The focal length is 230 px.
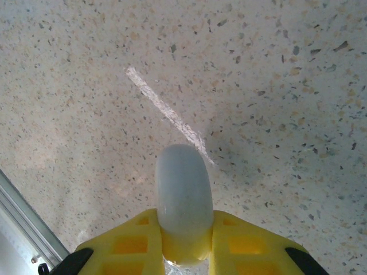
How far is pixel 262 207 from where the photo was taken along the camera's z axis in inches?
5.00

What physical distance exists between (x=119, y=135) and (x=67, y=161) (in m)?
0.082

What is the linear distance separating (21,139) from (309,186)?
0.873 feet

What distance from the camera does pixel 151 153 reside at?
153 mm

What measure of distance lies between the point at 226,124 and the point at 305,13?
0.058 meters

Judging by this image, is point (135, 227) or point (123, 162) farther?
point (123, 162)

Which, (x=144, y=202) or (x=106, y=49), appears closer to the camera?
(x=106, y=49)

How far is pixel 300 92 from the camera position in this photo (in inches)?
3.83

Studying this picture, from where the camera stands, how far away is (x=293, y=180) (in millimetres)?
113

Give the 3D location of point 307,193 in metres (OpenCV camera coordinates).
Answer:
(0.062, 0.027, 0.112)

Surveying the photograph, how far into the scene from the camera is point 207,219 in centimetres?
7.8

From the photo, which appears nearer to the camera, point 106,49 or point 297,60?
point 297,60

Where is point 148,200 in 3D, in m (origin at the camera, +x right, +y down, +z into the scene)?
(-0.027, 0.047, 0.172)

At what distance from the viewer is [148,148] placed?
15.3 centimetres

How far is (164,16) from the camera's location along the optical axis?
4.48 inches

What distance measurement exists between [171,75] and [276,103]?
5.7 cm

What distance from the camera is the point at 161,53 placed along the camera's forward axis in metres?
0.122

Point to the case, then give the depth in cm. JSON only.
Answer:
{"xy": [183, 189], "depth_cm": 7.8}
